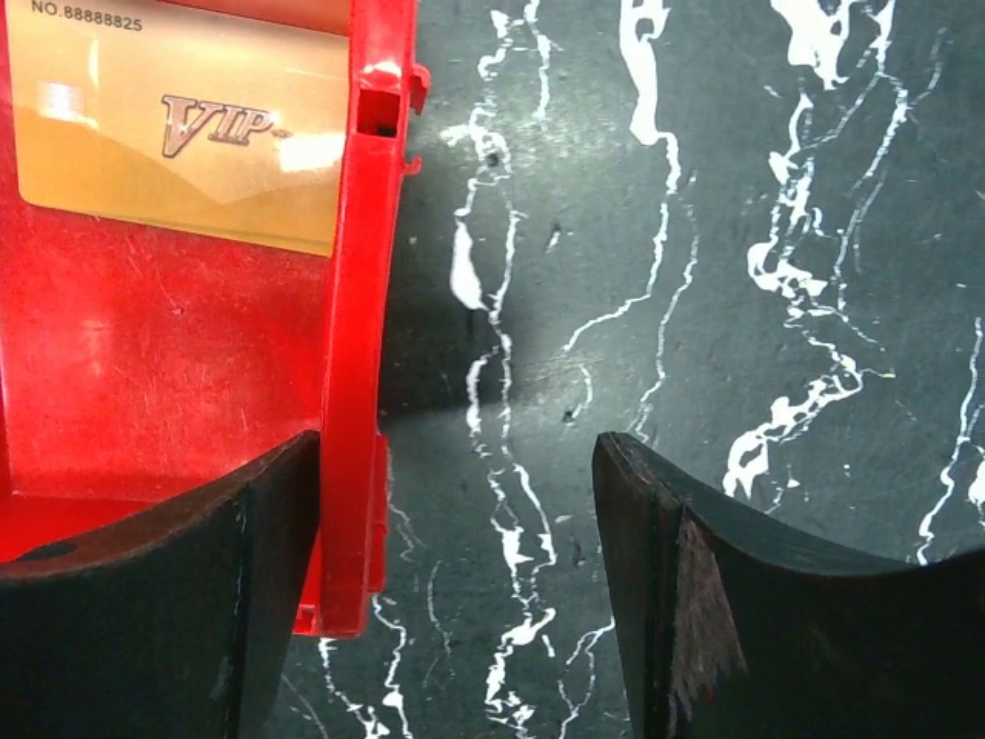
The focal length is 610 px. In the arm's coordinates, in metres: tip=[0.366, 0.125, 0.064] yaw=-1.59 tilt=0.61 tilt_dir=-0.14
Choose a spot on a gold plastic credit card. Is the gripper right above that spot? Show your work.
Gold plastic credit card: pixel (170, 131)
Going straight down, the gripper lands at: (451, 384)
Gap right in the image ≈ -0.073 m
Gap up in the image ≈ 0.075 m
Image right, in the arm's axes = (cos(yaw), sin(yaw)) = (cos(-1.59), sin(-1.59)) = (-0.019, -1.000)
Image up, in the arm's axes = (-sin(yaw), cos(yaw)) = (1.000, -0.019)
Move = gap right * image right + gap up * image up = -0.073 * (-0.019, -1.000) + 0.075 * (1.000, -0.019) = (0.076, 0.072) m
New position = tip + move = (0.366, 0.125) + (0.076, 0.072) = (0.442, 0.197) m
Length of the move = sqrt(0.076^2 + 0.072^2) = 0.105 m
Lined up (within 0.02 m)? 0.105 >= 0.02, so no
